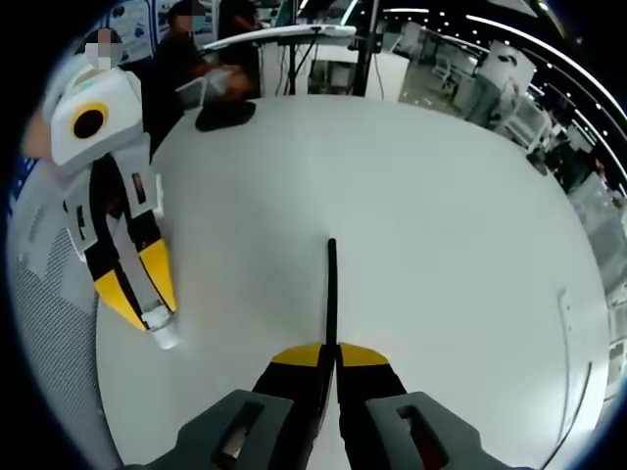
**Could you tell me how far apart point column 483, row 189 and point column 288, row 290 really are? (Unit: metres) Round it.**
0.29

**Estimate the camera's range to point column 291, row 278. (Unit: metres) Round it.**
0.15

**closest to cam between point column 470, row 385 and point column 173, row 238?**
point column 470, row 385

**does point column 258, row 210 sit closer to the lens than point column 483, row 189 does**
Yes

